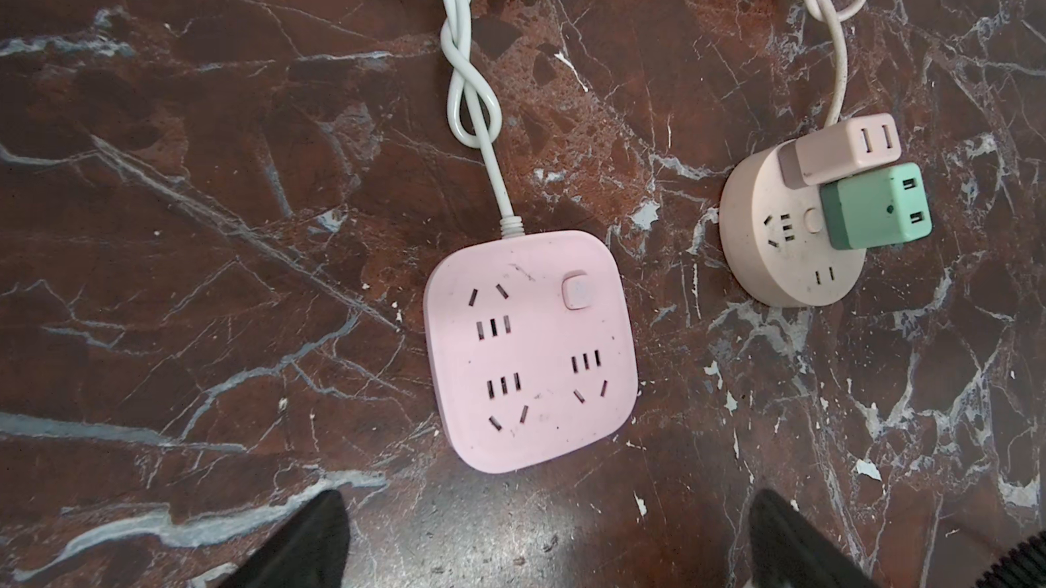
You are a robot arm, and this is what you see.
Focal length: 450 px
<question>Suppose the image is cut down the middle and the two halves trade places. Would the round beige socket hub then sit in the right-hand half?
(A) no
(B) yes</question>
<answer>(A)</answer>
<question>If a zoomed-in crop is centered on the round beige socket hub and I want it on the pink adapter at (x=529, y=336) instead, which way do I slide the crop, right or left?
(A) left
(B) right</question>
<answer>(A)</answer>
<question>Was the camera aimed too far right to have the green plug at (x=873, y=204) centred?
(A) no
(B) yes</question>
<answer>(A)</answer>
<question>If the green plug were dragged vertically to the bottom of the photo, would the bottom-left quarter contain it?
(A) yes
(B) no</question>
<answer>(B)</answer>
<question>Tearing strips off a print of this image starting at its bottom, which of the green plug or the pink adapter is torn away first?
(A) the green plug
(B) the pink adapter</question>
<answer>(B)</answer>
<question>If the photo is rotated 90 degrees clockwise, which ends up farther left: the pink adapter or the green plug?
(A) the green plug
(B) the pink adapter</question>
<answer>(B)</answer>
